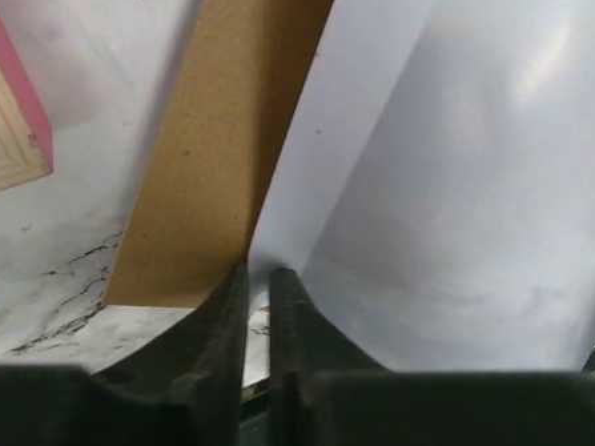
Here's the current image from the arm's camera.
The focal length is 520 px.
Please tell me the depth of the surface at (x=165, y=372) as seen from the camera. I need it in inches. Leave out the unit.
3.0
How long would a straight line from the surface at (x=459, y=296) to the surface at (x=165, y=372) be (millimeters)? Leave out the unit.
151
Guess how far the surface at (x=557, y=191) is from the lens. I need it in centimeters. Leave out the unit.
18.2
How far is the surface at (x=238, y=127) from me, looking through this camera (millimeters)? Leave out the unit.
122
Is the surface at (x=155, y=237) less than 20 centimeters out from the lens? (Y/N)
Y
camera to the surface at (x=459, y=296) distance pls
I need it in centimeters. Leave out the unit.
20.2
